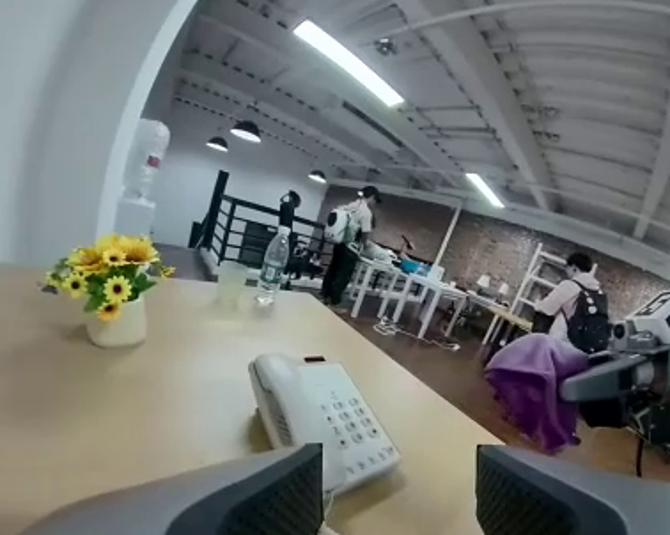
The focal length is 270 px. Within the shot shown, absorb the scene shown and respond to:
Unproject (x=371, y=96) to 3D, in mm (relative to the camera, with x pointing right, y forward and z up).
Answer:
(407, 3505, 2379)

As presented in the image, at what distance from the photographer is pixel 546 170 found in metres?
2.997

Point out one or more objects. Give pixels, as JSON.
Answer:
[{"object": "white push-button telephone", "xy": [328, 413]}]

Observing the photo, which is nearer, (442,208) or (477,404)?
(477,404)

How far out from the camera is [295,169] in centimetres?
628.6

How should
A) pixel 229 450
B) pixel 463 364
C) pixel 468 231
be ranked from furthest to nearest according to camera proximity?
pixel 468 231, pixel 463 364, pixel 229 450

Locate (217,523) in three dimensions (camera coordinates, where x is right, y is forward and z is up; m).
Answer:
(-0.029, 0.041, -0.052)

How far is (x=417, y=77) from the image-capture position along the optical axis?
2.755 meters

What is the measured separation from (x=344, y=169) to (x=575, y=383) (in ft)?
21.475

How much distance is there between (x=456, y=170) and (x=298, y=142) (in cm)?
339.8

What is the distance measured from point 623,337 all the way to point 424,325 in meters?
3.569

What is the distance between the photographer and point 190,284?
777 mm

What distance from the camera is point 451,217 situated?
5.254m

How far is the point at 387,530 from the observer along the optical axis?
0.202 metres

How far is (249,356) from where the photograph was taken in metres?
0.503

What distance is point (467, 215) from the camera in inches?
198.42

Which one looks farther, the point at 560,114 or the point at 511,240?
the point at 511,240

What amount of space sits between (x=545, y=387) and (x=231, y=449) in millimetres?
359
